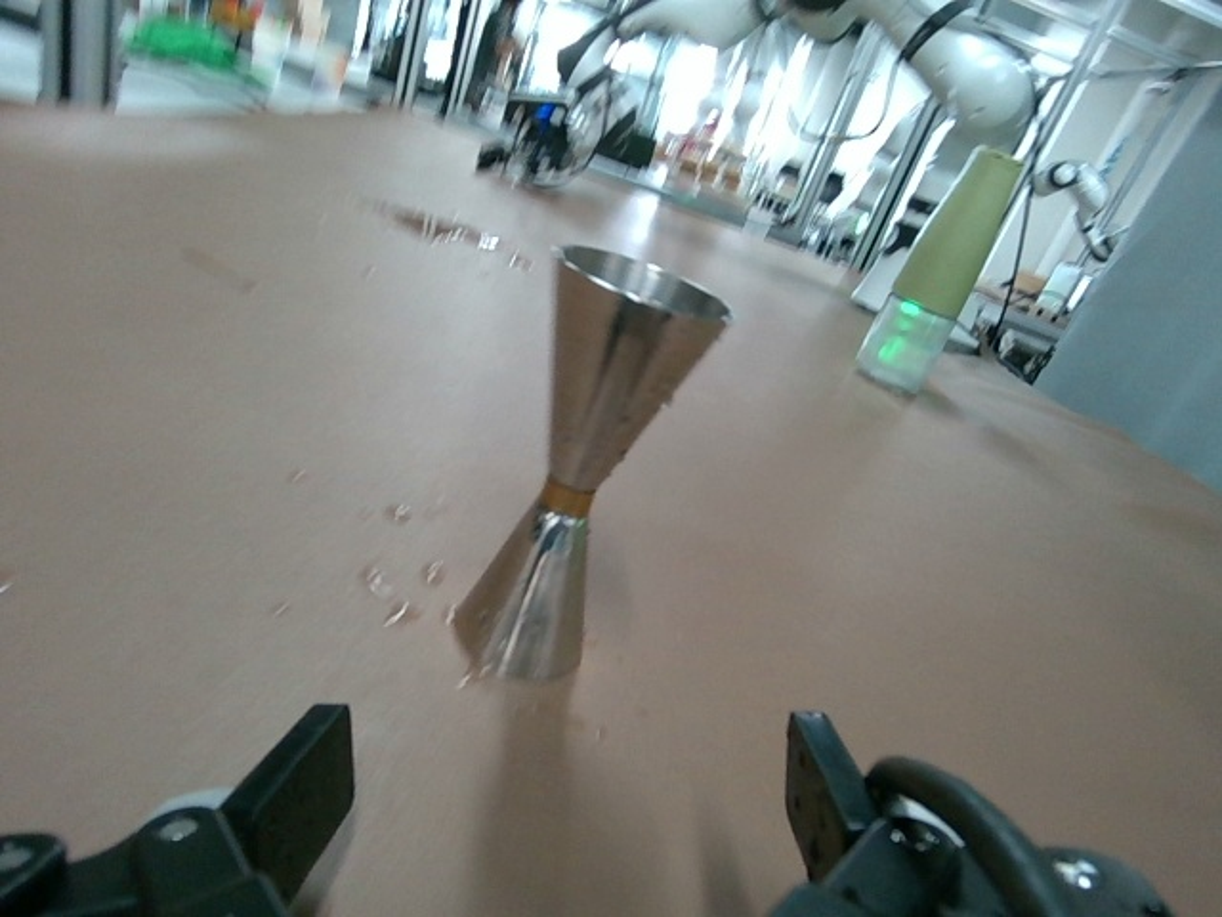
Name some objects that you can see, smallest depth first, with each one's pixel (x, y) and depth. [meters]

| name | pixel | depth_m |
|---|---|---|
| silver metal jigger | [627, 331] | 0.170 |
| green bottle | [944, 264] | 0.695 |

